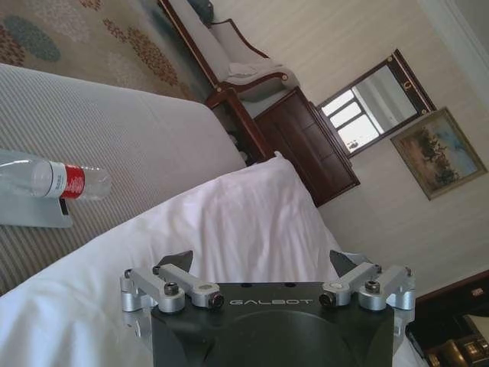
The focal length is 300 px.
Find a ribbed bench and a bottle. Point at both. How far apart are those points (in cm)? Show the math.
Ribbed bench: pixel (114, 130), depth ≈ 79.3 cm
Bottle: pixel (49, 179), depth ≈ 47.9 cm
Gap across the image ≈ 14.1 cm
Depth gap = 79.3 − 47.9 = 31.4 cm
Distance = √(gap across the image² + depth gap²) = √(14.1² + 31.4²) = 34.4 cm
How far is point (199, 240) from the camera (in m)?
0.525
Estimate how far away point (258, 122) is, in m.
3.179
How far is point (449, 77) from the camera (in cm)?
303.8
